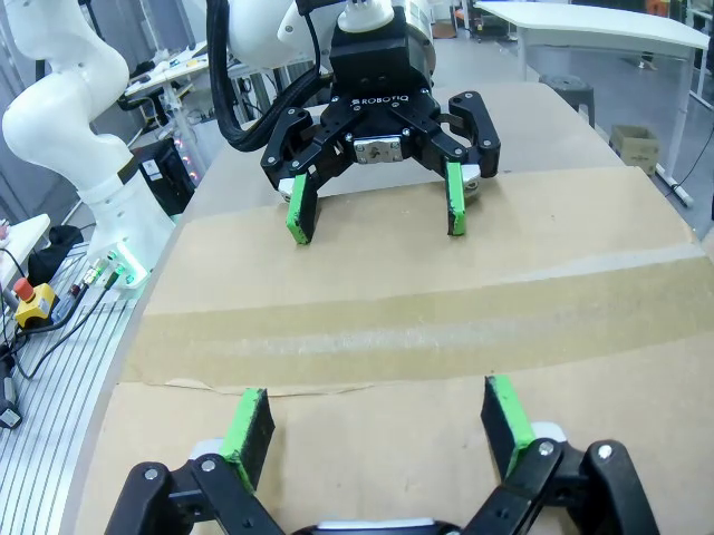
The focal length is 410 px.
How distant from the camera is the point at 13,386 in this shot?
52.8cm

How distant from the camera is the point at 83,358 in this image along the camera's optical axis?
0.546 meters

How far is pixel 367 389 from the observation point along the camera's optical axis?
18.6 centimetres

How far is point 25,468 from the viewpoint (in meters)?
0.407

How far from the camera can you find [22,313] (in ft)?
1.928

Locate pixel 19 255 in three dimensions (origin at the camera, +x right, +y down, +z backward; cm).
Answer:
(-69.8, -5.1, -65.3)

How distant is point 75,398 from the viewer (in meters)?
0.488

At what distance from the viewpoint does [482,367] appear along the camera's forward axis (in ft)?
0.589

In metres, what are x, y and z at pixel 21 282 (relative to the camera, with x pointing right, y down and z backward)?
(-0.618, 0.004, -0.585)

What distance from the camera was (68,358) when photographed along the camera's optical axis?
0.552 m

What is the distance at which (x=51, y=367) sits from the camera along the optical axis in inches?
21.54
